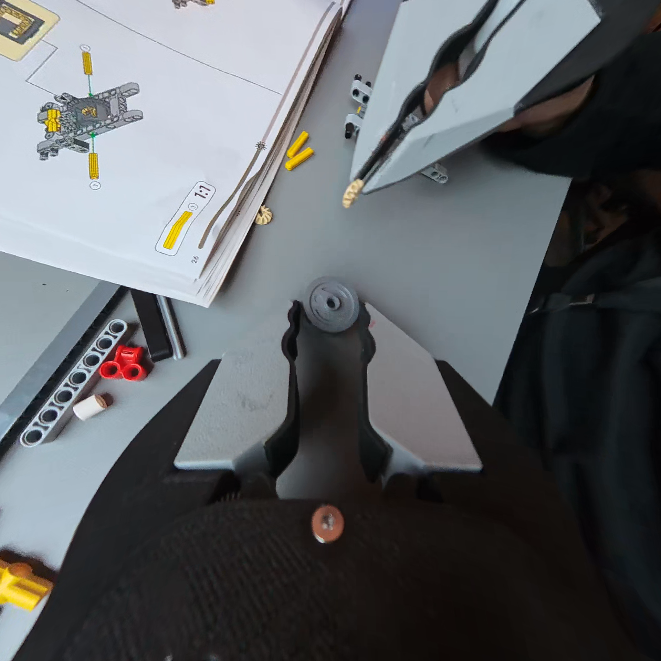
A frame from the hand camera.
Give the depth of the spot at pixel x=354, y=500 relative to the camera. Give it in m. Approx. 0.140m.
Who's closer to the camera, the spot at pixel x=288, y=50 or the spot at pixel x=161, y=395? The spot at pixel x=161, y=395.
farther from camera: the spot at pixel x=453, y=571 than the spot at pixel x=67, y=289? No.
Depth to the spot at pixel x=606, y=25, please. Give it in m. Approx. 0.103m.
